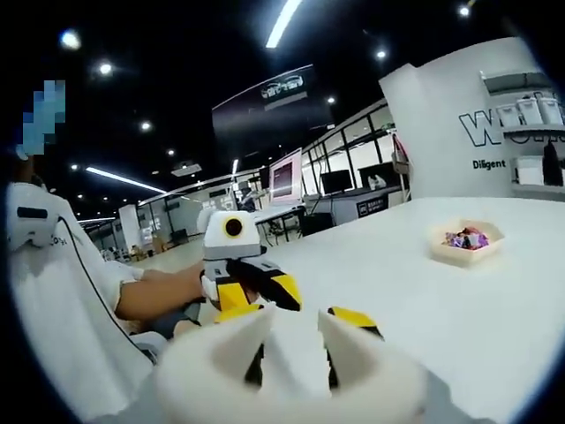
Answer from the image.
Between the surface at (415, 145) and the surface at (228, 234), the one more in the foreground is the surface at (228, 234).
Between the surface at (321, 180) and the surface at (409, 247), the one more in the foreground is the surface at (409, 247).
The estimated depth of the surface at (207, 215) from the camera is 25 centimetres.
The scene depth at the surface at (289, 328) is 24 centimetres.
The surface at (246, 233) has a depth from the camera of 25 centimetres.
The surface at (289, 328) lies at a distance from the surface at (409, 247) of about 34 centimetres.
